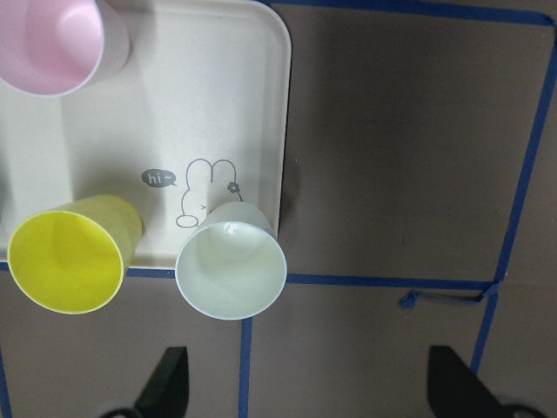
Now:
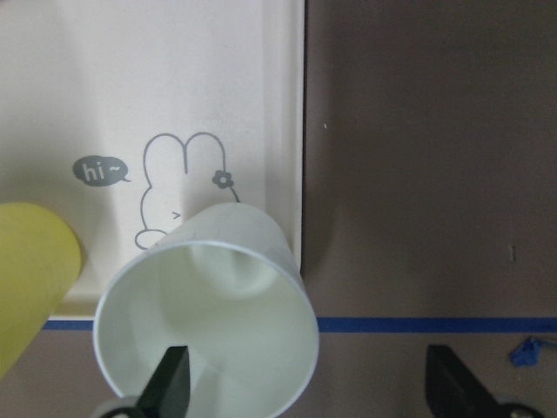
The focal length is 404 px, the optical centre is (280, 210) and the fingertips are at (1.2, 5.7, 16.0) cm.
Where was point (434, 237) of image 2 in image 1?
[357, 227]
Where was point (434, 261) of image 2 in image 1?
[357, 242]
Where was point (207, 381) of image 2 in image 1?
[224, 298]
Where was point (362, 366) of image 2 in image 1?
[311, 304]
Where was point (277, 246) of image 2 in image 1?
[264, 227]
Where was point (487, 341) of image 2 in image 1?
[386, 292]
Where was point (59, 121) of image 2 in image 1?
[136, 147]
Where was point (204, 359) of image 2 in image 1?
[221, 288]
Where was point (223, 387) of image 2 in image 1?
[233, 301]
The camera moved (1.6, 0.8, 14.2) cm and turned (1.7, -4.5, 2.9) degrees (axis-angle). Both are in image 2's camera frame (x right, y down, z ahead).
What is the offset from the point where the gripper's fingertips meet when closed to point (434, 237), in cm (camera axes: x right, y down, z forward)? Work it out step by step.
In image 1: (357, 227)
Lens distortion: small
Without the rotation = (357, 227) rotated by (-1.7, 4.5, -2.9) degrees = (392, 235)
Parallax in x = 392 - 434 = -42 px
Pixels from centre = 392 - 280 = 112 px
Depth = (focal length * move right - pixels from centre * move ahead) / parallax = (404 * 1.6 - 112 * 14.2) / (-42) = (646.4 - 1590.4) / (-42) = -944 / (-42) = 22.5 cm
Right of the camera = (x - centre x) * depth / focal length = (434 - 280) * 22.5 / 404 = 8.6 cm
Down from the camera = (y - centre y) * depth / focal length = (237 - 210) * 22.5 / 404 = 1.5 cm
Offset = (right, down, depth) - fingertips = (8.6, 1.5, 22.5) - (1.2, 5.7, 16.0) = (7.4, -4.2, 6.5) cm
Between the fingers? no
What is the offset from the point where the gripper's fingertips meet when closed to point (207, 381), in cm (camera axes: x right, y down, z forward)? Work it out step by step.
In image 1: (224, 298)
Lens distortion: small
Without the rotation = (224, 298) rotated by (-1.7, 4.5, -2.9) degrees = (261, 312)
Parallax in y = 312 - 381 = -69 px
Pixels from centre = 312 - 210 = 102 px
Depth = (focal length * move down - pixels from centre * move ahead) / parallax = (404 * 0.8 - 102 * 14.2) / (-69) = (323.2 - 1448.4) / (-69) = -1125.2 / (-69) = 16.3 cm
Right of the camera = (x - centre x) * depth / focal length = (207 - 280) * 16.3 / 404 = -2.9 cm
Down from the camera = (y - centre y) * depth / focal length = (381 - 210) * 16.3 / 404 = 6.9 cm
Offset = (right, down, depth) - fingertips = (-2.9, 6.9, 16.3) - (1.2, 5.7, 16.0) = (-4.1, 1.2, 0.3) cm
Between the fingers? maybe
